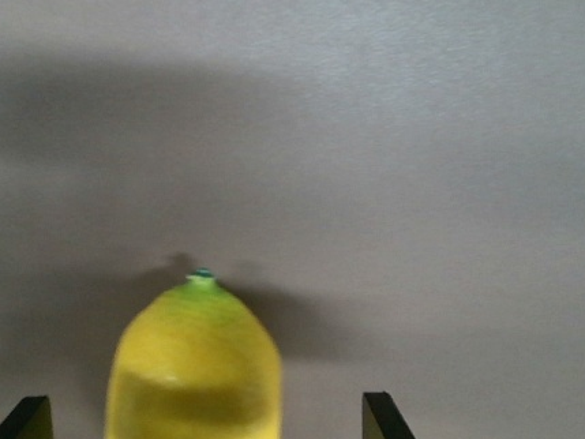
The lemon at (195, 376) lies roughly 9 mm from the fingertips.
